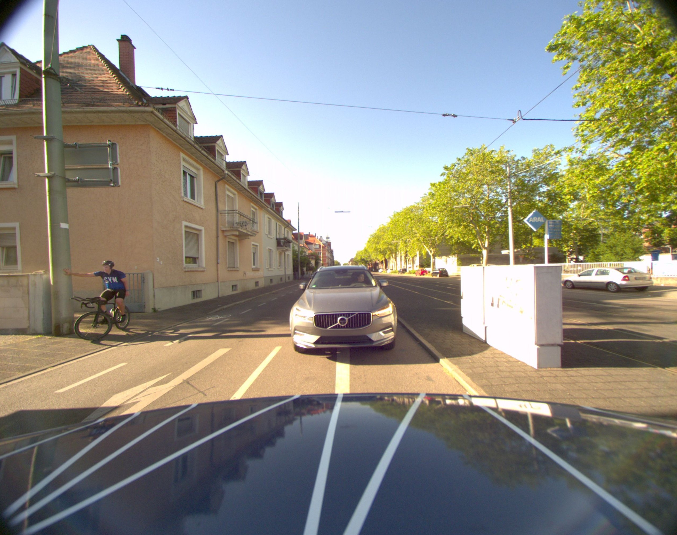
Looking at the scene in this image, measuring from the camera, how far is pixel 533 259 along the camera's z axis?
43.1 metres

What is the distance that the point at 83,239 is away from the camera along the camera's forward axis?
30.5ft

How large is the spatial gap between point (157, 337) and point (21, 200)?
870 centimetres

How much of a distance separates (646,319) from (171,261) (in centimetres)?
1611

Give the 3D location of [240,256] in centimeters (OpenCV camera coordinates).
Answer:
(-695, -74, 1737)

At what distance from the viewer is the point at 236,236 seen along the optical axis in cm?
1510

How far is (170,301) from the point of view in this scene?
10.2m

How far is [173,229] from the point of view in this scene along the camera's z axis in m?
10.6

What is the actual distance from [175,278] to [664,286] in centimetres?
2705

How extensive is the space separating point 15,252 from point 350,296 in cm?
1330

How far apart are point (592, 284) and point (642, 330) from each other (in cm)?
1260

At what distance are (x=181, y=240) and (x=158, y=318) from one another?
376 centimetres

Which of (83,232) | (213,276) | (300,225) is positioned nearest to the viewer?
(83,232)

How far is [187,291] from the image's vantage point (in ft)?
37.0

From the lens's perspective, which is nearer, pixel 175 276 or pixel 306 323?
pixel 306 323

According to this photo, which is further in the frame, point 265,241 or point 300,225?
point 300,225

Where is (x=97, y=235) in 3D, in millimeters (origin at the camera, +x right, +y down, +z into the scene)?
(-9141, -1207, 9338)

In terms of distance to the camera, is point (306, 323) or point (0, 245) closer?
point (306, 323)

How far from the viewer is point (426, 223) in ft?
144

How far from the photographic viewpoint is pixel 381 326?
401 cm

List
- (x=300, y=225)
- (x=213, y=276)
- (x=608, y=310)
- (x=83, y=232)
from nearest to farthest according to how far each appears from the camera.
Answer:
(x=608, y=310), (x=83, y=232), (x=213, y=276), (x=300, y=225)

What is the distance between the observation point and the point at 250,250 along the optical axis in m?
19.2

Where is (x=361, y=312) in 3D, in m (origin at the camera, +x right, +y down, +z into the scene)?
(0.38, 0.75, 4.01)
